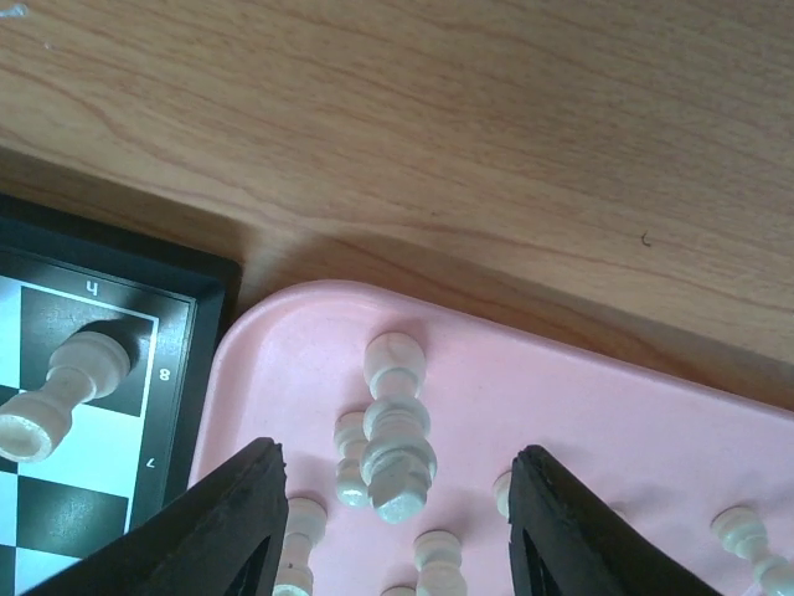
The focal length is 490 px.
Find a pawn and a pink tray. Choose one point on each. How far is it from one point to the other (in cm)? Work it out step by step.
Pawn: pixel (437, 549), depth ≈ 16.7 cm
Pink tray: pixel (674, 452), depth ≈ 15.8 cm
Difference in the image plane ≈ 8.5 cm
Depth difference = 16.7 - 15.8 = 0.9 cm
Straight-line distance = √(difference in the image plane² + depth difference²) = √(8.5² + 0.9²) = 8.5 cm
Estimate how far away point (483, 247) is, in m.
0.131
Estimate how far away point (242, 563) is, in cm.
7.5
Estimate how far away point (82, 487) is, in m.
0.143
